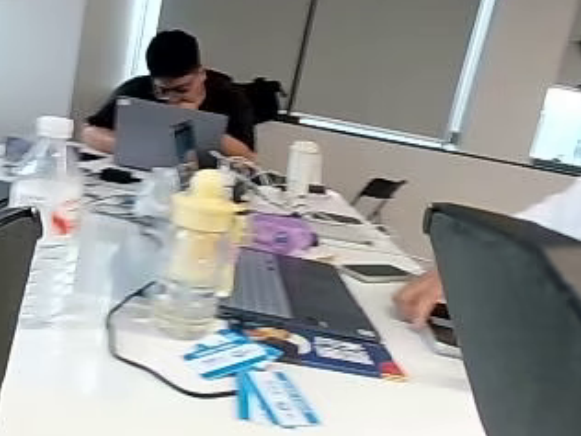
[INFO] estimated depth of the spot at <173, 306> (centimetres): 64
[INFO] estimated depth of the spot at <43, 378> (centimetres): 50
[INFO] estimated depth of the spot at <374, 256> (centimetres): 125
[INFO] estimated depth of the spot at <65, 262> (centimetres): 60
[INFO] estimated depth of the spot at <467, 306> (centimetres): 9
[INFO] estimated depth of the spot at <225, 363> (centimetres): 61
